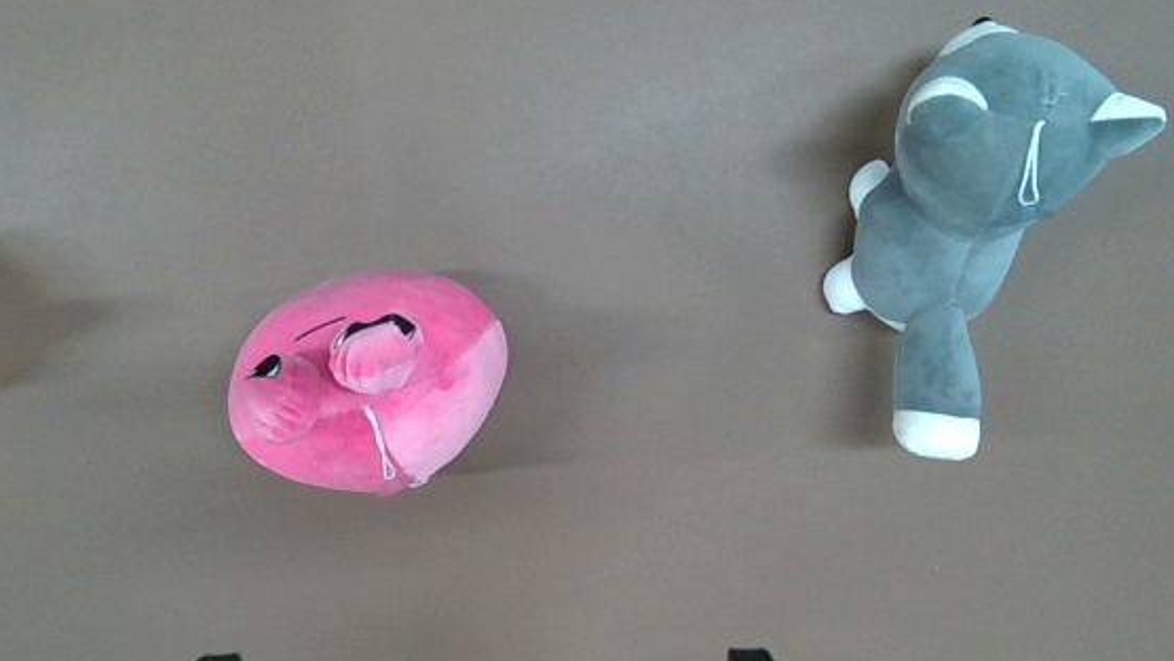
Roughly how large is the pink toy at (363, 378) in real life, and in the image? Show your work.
Physical size ≈ 16.5 cm
Opposite edges: (236, 361), (494, 397)
Apparent size = √((494 − 236)² + (397 − 361)²) = 260 px
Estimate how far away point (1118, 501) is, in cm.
63.7
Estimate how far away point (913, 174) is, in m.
0.489
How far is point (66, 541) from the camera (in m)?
0.667
